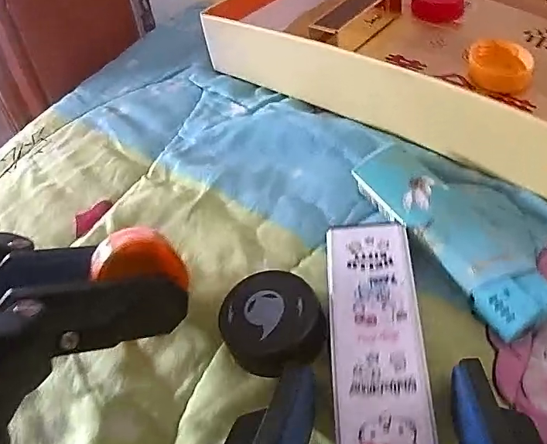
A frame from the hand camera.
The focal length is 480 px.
Prompt: Say how far the spot at pixel 227,295 is from the spot at pixel 234,313. (Unit: centimeters)
Response: 0.7 centimetres

Prompt: What distance separates the spot at pixel 97,43 from the spot at pixel 117,196? (Unit: centimeters)
Response: 14.0 centimetres

Prompt: What depth would a depth sensor at the camera report for the spot at pixel 234,313? (Unit: centimeters)
Response: 13.4 centimetres

Prompt: what is distance of the spot at pixel 117,196 to the camera
(Unit: centimeters)
Response: 19.1 centimetres

